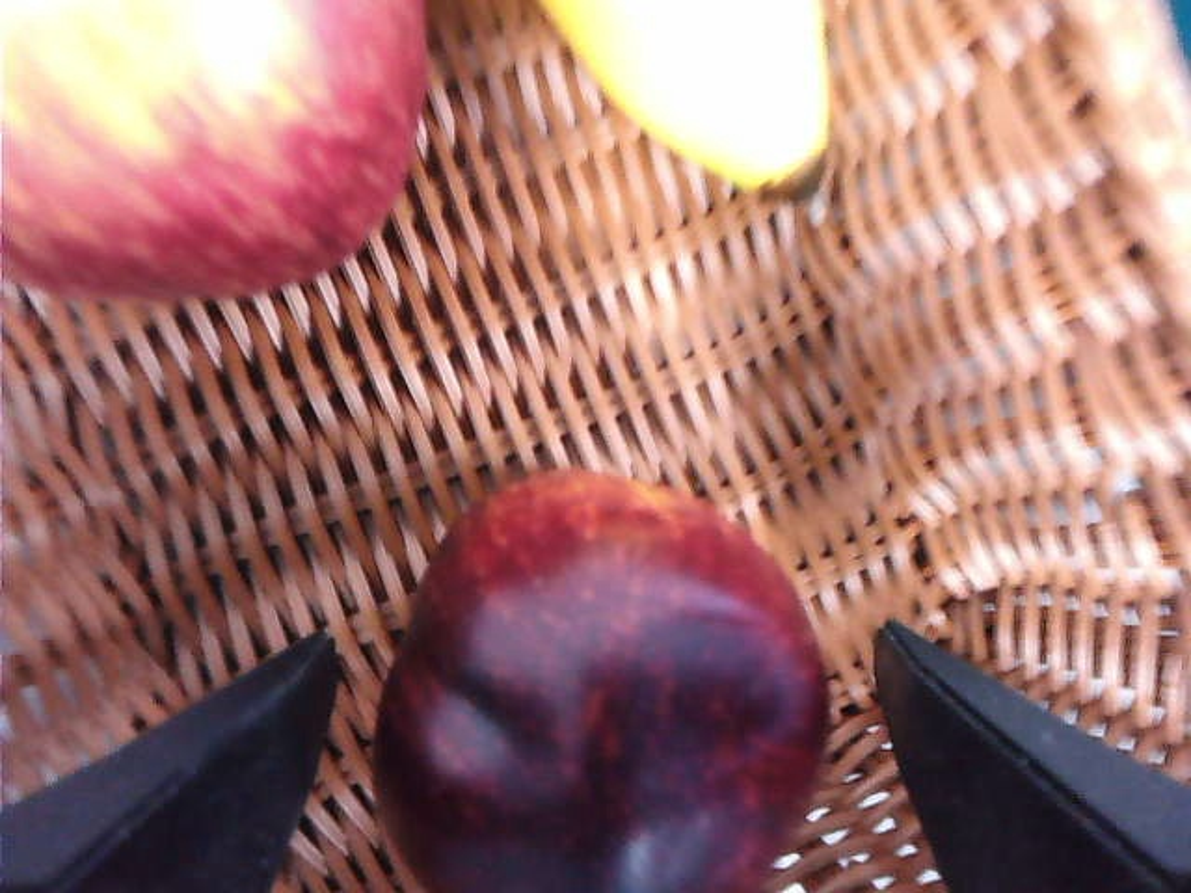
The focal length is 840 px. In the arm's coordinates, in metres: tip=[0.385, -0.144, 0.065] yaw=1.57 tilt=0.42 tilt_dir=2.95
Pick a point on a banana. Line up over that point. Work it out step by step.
Banana: at (717, 77)
Spot straight below the gripper: (616, 650)
Gap right in the picture ≈ 0.015 m
Gap up in the picture ≈ 0.083 m
Picture right, in the arm's axes = (cos(yaw), sin(yaw)) = (cos(1.57), sin(1.57)) = (0.001, 1.000)
Picture up, in the arm's axes = (-sin(yaw), cos(yaw)) = (-1.000, 0.001)
Move = gap right × picture right + gap up × picture up = 0.015 × (0.001, 1.000) + 0.083 × (-1.000, 0.001) = (-0.083, 0.015) m
Target = tip + move = (0.385, -0.144) + (-0.083, 0.015) = (0.302, -0.129) m
Length of the move = √((-0.083)² + 0.015²) = 0.084 m
Lined up already (within 0.02 m)? 0.084 ≥ 0.02, so no
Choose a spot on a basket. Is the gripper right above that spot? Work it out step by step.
Basket: at (652, 335)
Spot straight below the gripper: (616, 650)
Gap right in the picture ≈ 0.010 m
Gap up in the picture ≈ 0.052 m
Picture right, in the arm's axes = (cos(yaw), sin(yaw)) = (cos(1.57), sin(1.57)) = (0.001, 1.000)
Picture up, in the arm's axes = (-sin(yaw), cos(yaw)) = (-1.000, 0.001)
Move = gap right × picture right + gap up × picture up = 0.010 × (0.001, 1.000) + 0.052 × (-1.000, 0.001) = (-0.052, 0.010) m
Target = tip + move = (0.385, -0.144) + (-0.052, 0.010) = (0.333, -0.134) m
Length of the move = √((-0.052)² + 0.010²) = 0.053 m
Lined up (within 0.02 m)? 0.053 ≥ 0.02, so no
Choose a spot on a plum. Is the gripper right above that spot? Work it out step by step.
Plum: at (605, 691)
Spot straight below the gripper: (616, 650)
Gap right in the picture ≈ -0.003 m
Gap up in the picture ≈ 0.001 m
Picture right, in the arm's axes = (cos(yaw), sin(yaw)) = (cos(1.57), sin(1.57)) = (0.001, 1.000)
Picture up, in the arm's axes = (-sin(yaw), cos(yaw)) = (-1.000, 0.001)
Move = gap right × picture right + gap up × picture up = -0.003 × (0.001, 1.000) + 0.001 × (-1.000, 0.001) = (-0.001, -0.003) m
Target = tip + move = (0.385, -0.144) + (-0.001, -0.003) = (0.384, -0.147) m
Length of the move = √((-0.001)² + (-0.003)²) = 0.003 m
Lined up (within 0.02 m)? 0.003 < 0.02, so yes
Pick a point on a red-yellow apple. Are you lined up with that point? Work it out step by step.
Red-yellow apple: at (188, 131)
Spot straight below the gripper: (616, 650)
Gap right in the picture ≈ -0.046 m
Gap up in the picture ≈ 0.060 m
Picture right, in the arm's axes = (cos(yaw), sin(yaw)) = (cos(1.57), sin(1.57)) = (0.001, 1.000)
Picture up, in the arm's axes = (-sin(yaw), cos(yaw)) = (-1.000, 0.001)
Move = gap right × picture right + gap up × picture up = -0.046 × (0.001, 1.000) + 0.060 × (-1.000, 0.001) = (-0.060, -0.046) m
Target = tip + move = (0.385, -0.144) + (-0.060, -0.046) = (0.325, -0.190) m
Length of the move = √((-0.060)² + (-0.046)²) = 0.076 m
Lined up (within 0.02 m)? 0.076 ≥ 0.02, so no
